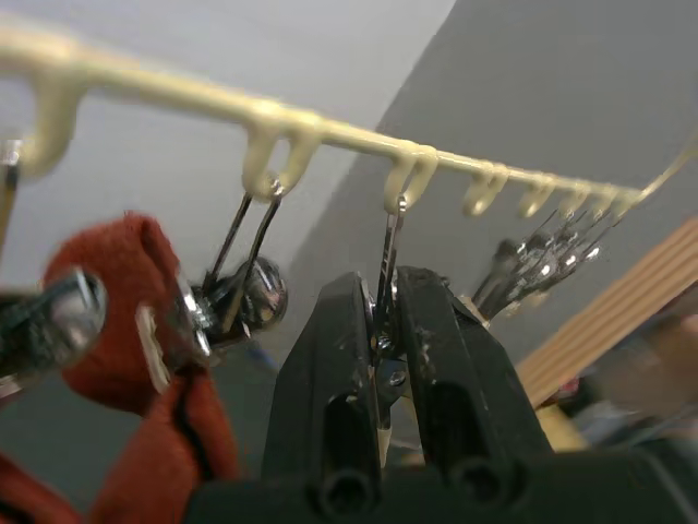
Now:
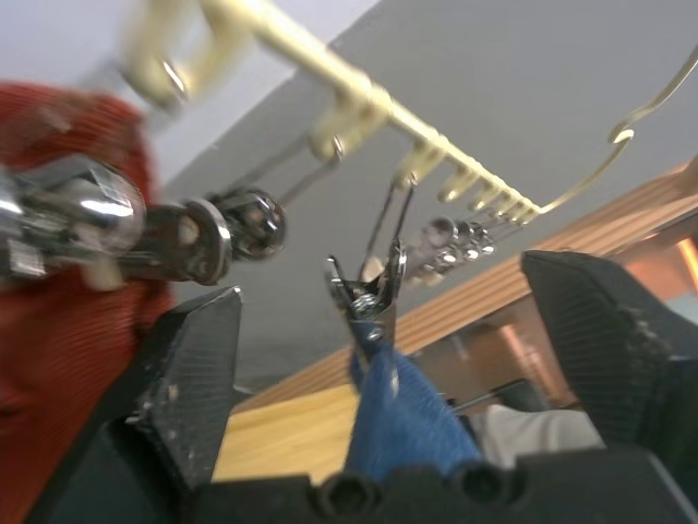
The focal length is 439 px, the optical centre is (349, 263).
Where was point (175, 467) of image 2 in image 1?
on the gripper
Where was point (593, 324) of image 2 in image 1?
on the gripper
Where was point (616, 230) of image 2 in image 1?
out of view
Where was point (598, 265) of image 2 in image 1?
on the gripper
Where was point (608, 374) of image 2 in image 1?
on the gripper
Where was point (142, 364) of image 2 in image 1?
on the gripper
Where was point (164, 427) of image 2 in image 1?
on the gripper
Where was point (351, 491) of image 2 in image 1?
on the gripper
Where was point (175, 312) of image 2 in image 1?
on the gripper
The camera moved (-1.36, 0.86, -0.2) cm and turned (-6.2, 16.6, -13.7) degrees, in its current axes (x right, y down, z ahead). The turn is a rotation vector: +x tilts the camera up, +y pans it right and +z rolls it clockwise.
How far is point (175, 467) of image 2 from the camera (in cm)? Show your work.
Same point in image 1: it moves with the camera, so can't triangulate
Depth: about 7.2 cm
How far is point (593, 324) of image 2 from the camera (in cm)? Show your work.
Same point in image 1: it moves with the camera, so can't triangulate
Depth: about 8.6 cm
